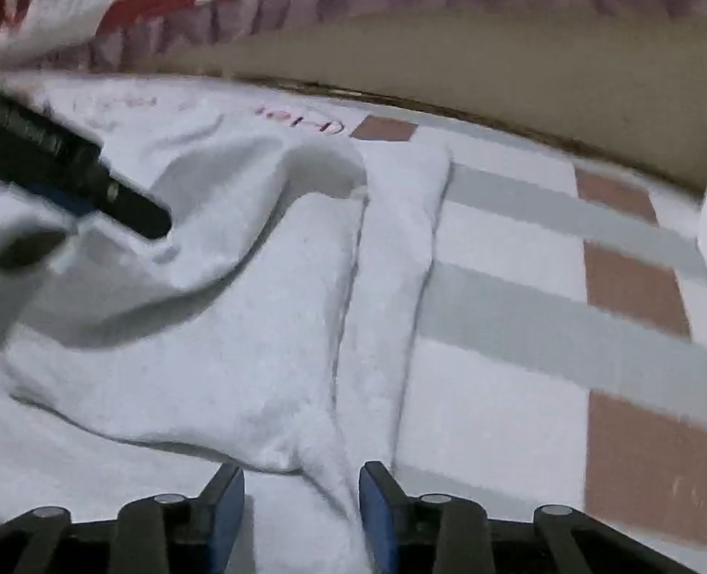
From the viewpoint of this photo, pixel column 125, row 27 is 54.6 cm away.
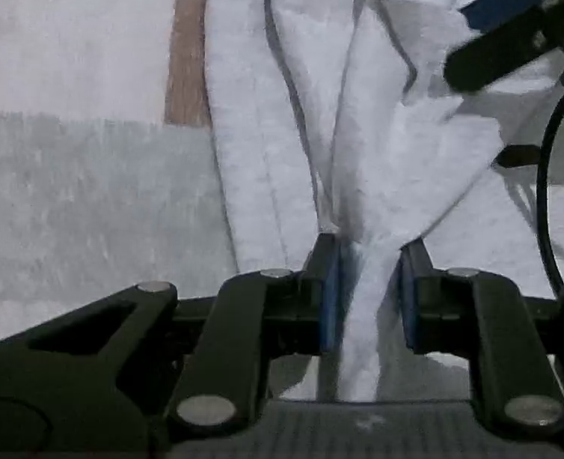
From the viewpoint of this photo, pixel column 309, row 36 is 20.3 cm away.
